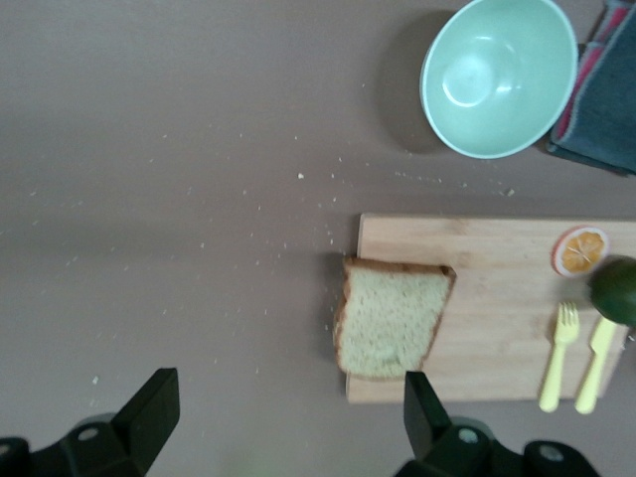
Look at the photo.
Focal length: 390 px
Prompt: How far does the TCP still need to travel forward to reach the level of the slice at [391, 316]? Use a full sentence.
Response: Depth-wise, along the approach, the slice at [391, 316] lies in front of the fingers by 23.0 centimeters.

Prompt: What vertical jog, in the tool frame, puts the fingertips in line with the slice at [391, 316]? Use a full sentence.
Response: The up/down move of the end effector in its own frame that lines it up with the slice at [391, 316] is 4.6 centimeters down.

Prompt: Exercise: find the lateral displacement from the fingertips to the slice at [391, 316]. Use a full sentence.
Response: Relative to the jaws, the side-to-side position of the slice at [391, 316] is 8.6 centimeters to the right.

